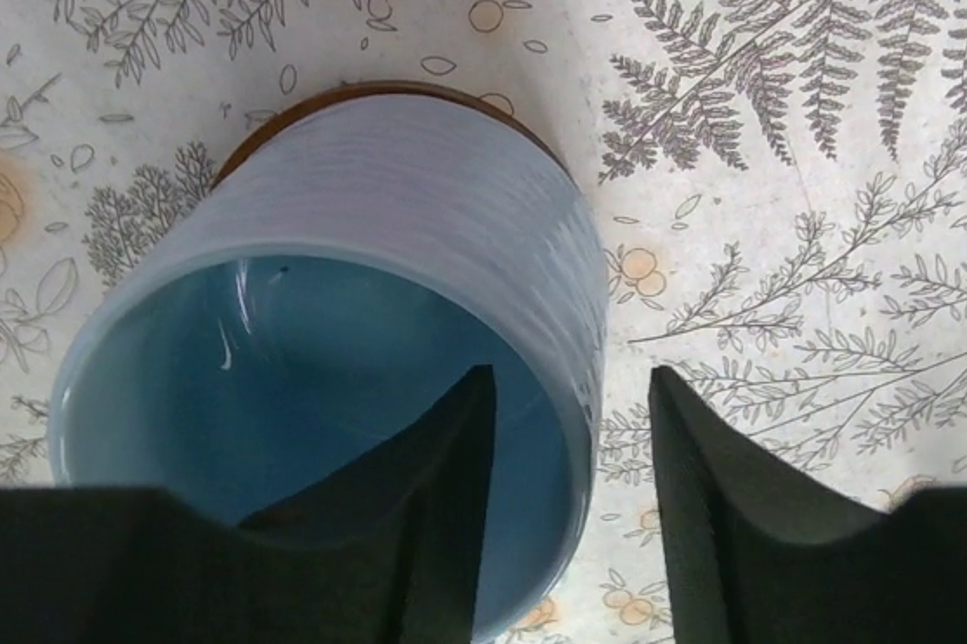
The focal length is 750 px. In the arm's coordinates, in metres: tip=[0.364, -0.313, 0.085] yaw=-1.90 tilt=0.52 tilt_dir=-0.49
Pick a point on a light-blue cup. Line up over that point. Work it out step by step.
Light-blue cup: pixel (381, 262)
Going straight down, the gripper lands at: (575, 374)
Error right in the image: about -0.031 m
Error up in the image: about 0.034 m
Image right, in the arm's axes = (cos(yaw), sin(yaw)) = (cos(-1.90), sin(-1.90)) = (-0.323, -0.946)
Image up, in the arm's axes = (-sin(yaw), cos(yaw)) = (0.946, -0.323)
Move = error right * image right + error up * image up = -0.031 * (-0.323, -0.946) + 0.034 * (0.946, -0.323) = (0.042, 0.018) m
Goal = tip + move = (0.364, -0.313) + (0.042, 0.018) = (0.406, -0.295) m
Length of the move = sqrt(0.042^2 + 0.018^2) = 0.046 m
Lined up before moving (within 0.02 m)? 0.046 >= 0.02, so no
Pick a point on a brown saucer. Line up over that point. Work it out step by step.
Brown saucer: pixel (370, 89)
Going straight down, the gripper lands at: (575, 374)
Error right in the image: about -0.048 m
Error up in the image: about 0.048 m
Image right, in the arm's axes = (cos(yaw), sin(yaw)) = (cos(-1.90), sin(-1.90)) = (-0.323, -0.946)
Image up, in the arm's axes = (-sin(yaw), cos(yaw)) = (0.946, -0.323)
Move = error right * image right + error up * image up = -0.048 * (-0.323, -0.946) + 0.048 * (0.946, -0.323) = (0.061, 0.030) m
Goal = tip + move = (0.364, -0.313) + (0.061, 0.030) = (0.425, -0.283) m
Length of the move = sqrt(0.061^2 + 0.030^2) = 0.068 m
Lined up before moving (within 0.02 m)? 0.068 >= 0.02, so no
